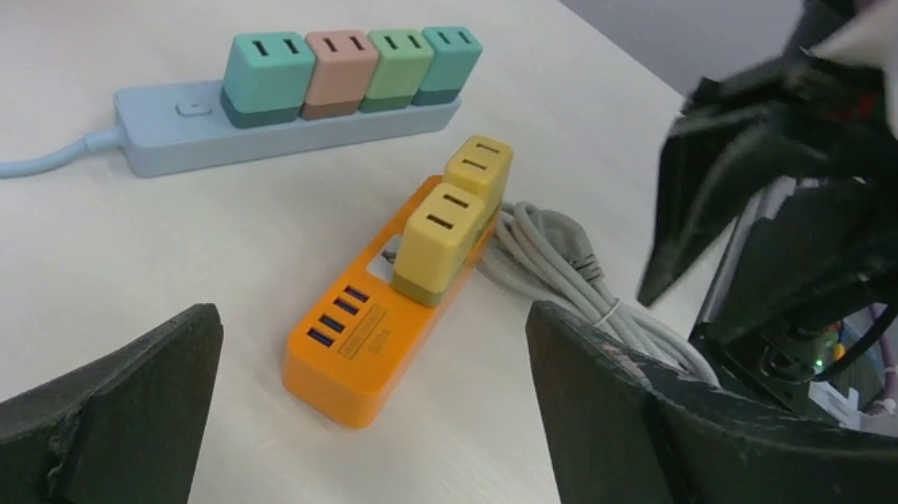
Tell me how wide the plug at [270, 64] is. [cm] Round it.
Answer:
5cm
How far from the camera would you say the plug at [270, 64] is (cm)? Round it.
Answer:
29cm
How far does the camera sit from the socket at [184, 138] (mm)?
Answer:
306mm
